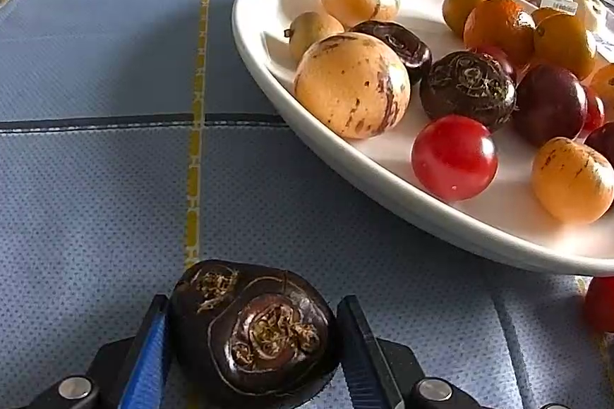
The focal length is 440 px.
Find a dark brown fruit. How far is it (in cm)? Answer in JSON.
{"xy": [256, 338], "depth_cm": 10.2}
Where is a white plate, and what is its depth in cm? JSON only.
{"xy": [492, 230], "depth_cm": 10.9}
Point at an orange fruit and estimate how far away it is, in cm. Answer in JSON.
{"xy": [500, 23], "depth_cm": 19.4}
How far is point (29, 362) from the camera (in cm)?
11.2
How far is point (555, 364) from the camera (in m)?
0.121
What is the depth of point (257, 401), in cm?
9.9
